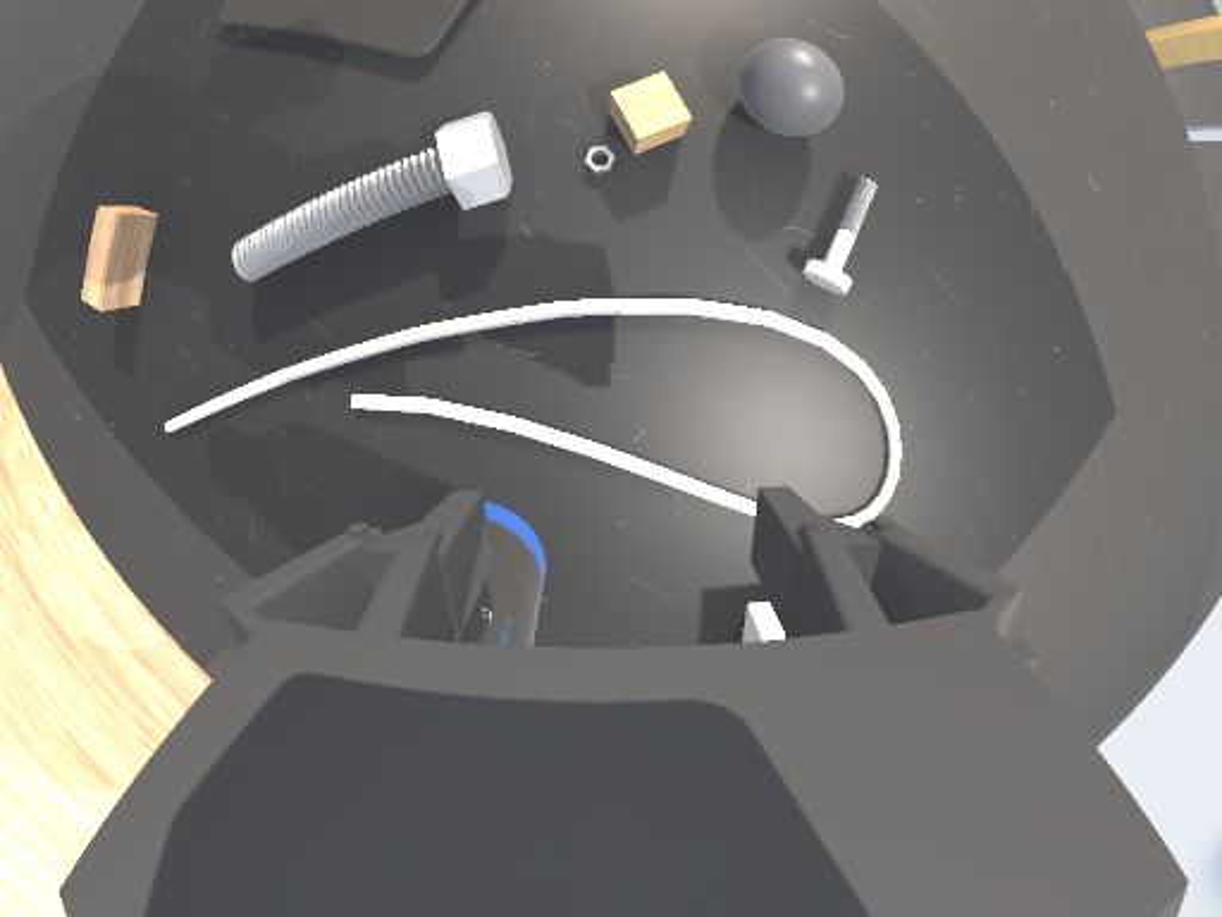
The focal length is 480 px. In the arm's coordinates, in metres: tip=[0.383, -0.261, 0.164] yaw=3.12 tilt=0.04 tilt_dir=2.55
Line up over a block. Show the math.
Block: at (650, 113)
Where the gripper would land: (612, 431)
Gap right in the image ≈ 0.015 m
Gap up in the image ≈ 0.122 m
Image right, in the arm's axes = (cos(yaw), sin(yaw)) = (cos(3.12), sin(3.12)) = (-1.000, 0.022)
Image up, in the arm's axes = (-sin(yaw), cos(yaw)) = (-0.022, -1.000)
Move = gap right × image right + gap up × image up = 0.015 × (-1.000, 0.022) + 0.122 × (-0.022, -1.000) = (-0.018, -0.122) m
Goal = tip + move = (0.383, -0.261) + (-0.018, -0.122) = (0.365, -0.383) m
Distance to move = √((-0.018)² + (-0.122)²) = 0.123 m
Lined up before moving (within 0.02 m)? 0.123 ≥ 0.02, so no
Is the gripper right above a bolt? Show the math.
Bolt: at (841, 244)
Where the gripper would land: (612, 431)
Gap right in the image ≈ 0.090 m
Gap up in the image ≈ 0.079 m
Image right, in the arm's axes = (cos(yaw), sin(yaw)) = (cos(3.12), sin(3.12)) = (-1.000, 0.022)
Image up, in the arm's axes = (-sin(yaw), cos(yaw)) = (-0.022, -1.000)
Move = gap right × image right + gap up × image up = 0.090 × (-1.000, 0.022) + 0.079 × (-0.022, -1.000) = (-0.092, -0.077) m
Goal = tip + move = (0.383, -0.261) + (-0.092, -0.077) = (0.291, -0.338) m
Distance to move = √((-0.092)² + (-0.077)²) = 0.120 m
Lined up (within 0.02 m)? 0.120 ≥ 0.02, so no
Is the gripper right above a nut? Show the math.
Nut: at (593, 154)
Where the gripper would land: (612, 431)
Gap right in the image ≈ -0.005 m
Gap up in the image ≈ 0.112 m
Image right, in the arm's axes = (cos(yaw), sin(yaw)) = (cos(3.12), sin(3.12)) = (-1.000, 0.022)
Image up, in the arm's axes = (-sin(yaw), cos(yaw)) = (-0.022, -1.000)
Move = gap right × image right + gap up × image up = -0.005 × (-1.000, 0.022) + 0.112 × (-0.022, -1.000) = (0.003, -0.112) m
Goal = tip + move = (0.383, -0.261) + (0.003, -0.112) = (0.386, -0.373) m
Distance to move = √(0.003² + (-0.112)²) = 0.112 m
Lined up (within 0.02 m)? 0.112 ≥ 0.02, so no
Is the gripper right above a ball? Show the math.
Ball: at (791, 87)
Where the gripper would land: (612, 431)
Gap right in the image ≈ 0.061 m
Gap up in the image ≈ 0.131 m
Image right, in the arm's axes = (cos(yaw), sin(yaw)) = (cos(3.12), sin(3.12)) = (-1.000, 0.022)
Image up, in the arm's axes = (-sin(yaw), cos(yaw)) = (-0.022, -1.000)
Move = gap right × image right + gap up × image up = 0.061 × (-1.000, 0.022) + 0.131 × (-0.022, -1.000) = (-0.064, -0.130) m
Goal = tip + move = (0.383, -0.261) + (-0.064, -0.130) = (0.319, -0.391) m
Distance to move = √((-0.064)² + (-0.130)²) = 0.145 m
Lined up (within 0.02 m)? 0.145 ≥ 0.02, so no
